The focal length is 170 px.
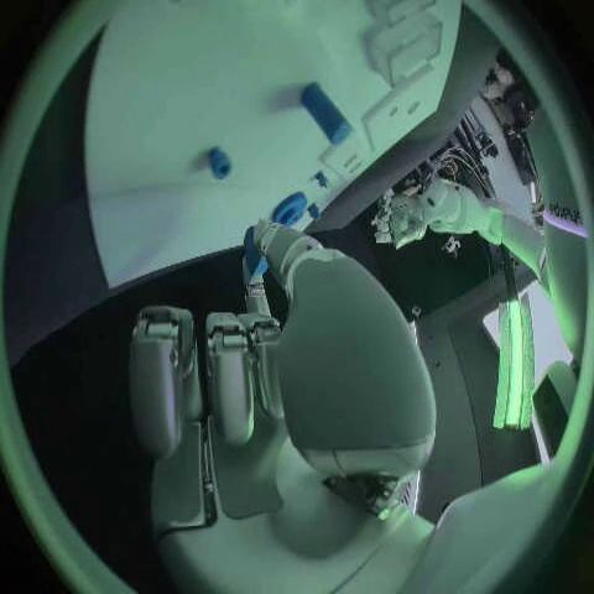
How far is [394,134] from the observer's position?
19.2 cm

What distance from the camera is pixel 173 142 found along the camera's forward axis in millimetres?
62

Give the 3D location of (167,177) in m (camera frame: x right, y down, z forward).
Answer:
(-0.077, -0.059, 0.075)

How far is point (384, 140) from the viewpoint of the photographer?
19.9cm

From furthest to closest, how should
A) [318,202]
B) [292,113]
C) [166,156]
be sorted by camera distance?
[318,202] → [292,113] → [166,156]

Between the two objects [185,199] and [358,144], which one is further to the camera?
[358,144]

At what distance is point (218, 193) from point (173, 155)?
66 mm

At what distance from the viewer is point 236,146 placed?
94mm

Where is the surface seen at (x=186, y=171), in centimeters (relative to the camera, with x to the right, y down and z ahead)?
(-6.9, -6.5, 8.3)

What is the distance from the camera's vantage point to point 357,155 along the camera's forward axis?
0.20 meters

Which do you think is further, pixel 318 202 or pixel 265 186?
pixel 318 202

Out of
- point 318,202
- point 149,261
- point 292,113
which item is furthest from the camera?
point 318,202

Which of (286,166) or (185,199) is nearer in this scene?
(185,199)

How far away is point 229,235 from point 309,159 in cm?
13.3

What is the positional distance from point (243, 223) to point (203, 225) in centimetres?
6.3

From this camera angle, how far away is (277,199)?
21.4 centimetres

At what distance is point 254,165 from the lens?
0.12 m

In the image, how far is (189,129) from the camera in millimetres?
62

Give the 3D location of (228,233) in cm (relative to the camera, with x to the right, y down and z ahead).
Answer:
(-8.7, -6.9, 20.9)

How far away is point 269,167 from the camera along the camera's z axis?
0.462ft

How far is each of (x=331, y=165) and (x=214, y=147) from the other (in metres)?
0.16

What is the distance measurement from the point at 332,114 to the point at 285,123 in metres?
0.04
